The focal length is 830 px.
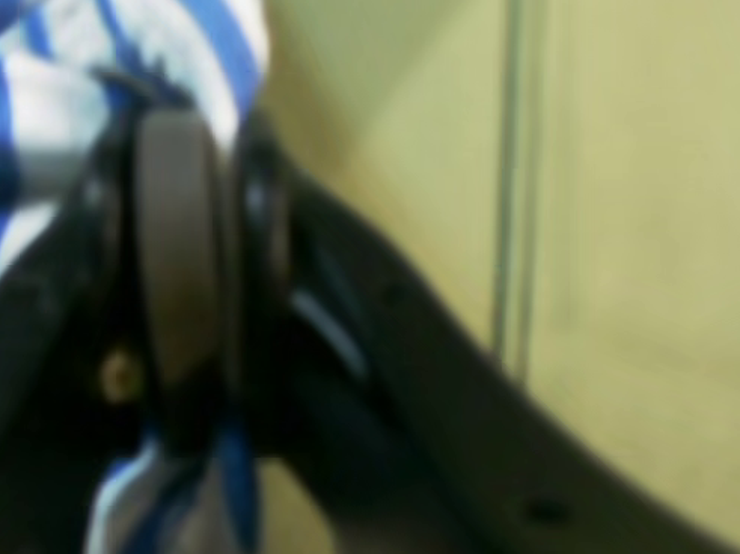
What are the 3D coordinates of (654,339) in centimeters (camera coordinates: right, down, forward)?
(6.3, 1.4, 20.5)

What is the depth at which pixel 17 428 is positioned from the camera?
6.4 cm

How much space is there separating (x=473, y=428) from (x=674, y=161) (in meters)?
0.17

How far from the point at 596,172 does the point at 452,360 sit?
0.477 feet

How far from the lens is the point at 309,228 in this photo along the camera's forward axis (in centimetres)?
9.5

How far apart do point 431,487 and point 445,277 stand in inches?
5.16

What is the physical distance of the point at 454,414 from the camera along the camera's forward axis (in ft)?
0.23

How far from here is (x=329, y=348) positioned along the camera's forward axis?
0.280 ft

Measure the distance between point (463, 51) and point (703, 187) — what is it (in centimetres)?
6.6

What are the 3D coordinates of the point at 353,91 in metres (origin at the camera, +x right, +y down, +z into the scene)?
(-0.005, -0.045, 0.201)

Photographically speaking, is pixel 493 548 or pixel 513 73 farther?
pixel 513 73

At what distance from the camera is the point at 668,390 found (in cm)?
20.3

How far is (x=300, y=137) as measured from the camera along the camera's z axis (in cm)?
19.5

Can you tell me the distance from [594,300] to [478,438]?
14.2 cm

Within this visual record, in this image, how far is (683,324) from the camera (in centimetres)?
20.8

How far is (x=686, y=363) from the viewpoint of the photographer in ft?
0.68

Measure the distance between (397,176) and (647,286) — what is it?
6.3 centimetres

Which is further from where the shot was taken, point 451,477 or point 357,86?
point 357,86

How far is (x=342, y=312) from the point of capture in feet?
0.28

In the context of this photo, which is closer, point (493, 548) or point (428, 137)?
point (493, 548)

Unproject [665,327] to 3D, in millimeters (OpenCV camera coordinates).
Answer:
(66, 11, 207)
